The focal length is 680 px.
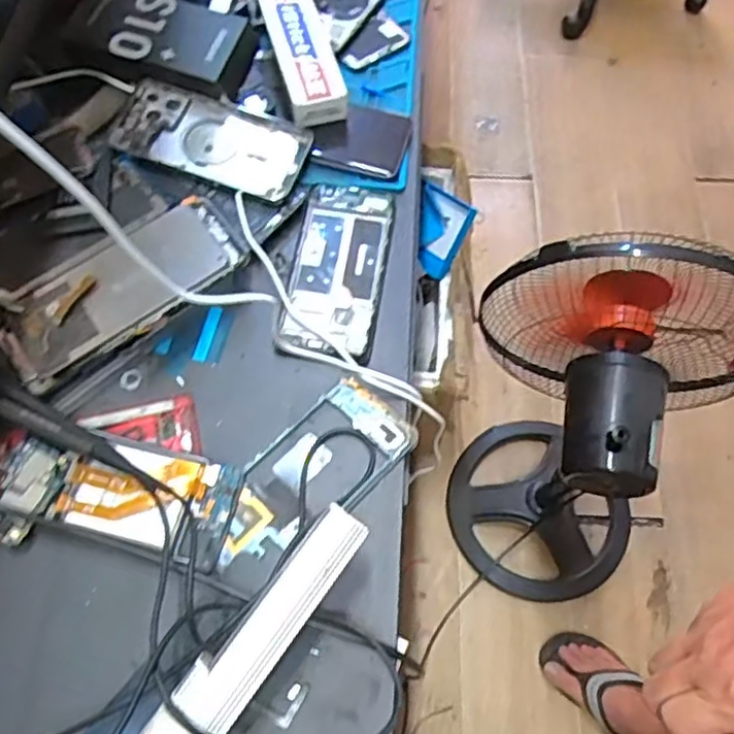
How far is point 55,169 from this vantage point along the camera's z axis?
0.871 ft

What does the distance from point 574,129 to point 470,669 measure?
1.220 meters

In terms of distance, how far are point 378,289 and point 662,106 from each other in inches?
56.99

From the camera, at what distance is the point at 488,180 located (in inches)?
61.55

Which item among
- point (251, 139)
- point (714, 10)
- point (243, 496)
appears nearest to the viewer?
point (243, 496)

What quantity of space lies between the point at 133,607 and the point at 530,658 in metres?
0.896

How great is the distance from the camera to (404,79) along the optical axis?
62.7cm

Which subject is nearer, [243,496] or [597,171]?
[243,496]

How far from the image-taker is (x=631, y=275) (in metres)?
0.801

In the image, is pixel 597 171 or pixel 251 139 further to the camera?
pixel 597 171

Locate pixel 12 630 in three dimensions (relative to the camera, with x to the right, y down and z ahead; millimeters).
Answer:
(-225, 168, 431)

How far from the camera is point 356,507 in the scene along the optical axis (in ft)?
1.531

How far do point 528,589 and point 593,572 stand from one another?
0.119m

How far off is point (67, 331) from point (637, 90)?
5.344 ft

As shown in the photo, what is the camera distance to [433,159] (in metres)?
1.196

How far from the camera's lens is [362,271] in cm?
53.9

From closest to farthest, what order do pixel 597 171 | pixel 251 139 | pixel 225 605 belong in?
1. pixel 225 605
2. pixel 251 139
3. pixel 597 171

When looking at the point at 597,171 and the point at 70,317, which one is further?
the point at 597,171

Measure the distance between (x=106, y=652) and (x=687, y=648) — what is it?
36.0 cm

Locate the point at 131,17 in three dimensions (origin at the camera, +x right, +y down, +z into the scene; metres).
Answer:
(-0.202, -0.300, 0.580)

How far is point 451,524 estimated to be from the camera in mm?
1221

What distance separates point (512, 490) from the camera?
1219 millimetres

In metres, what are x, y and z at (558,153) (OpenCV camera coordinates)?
(0.447, -0.500, 1.581)
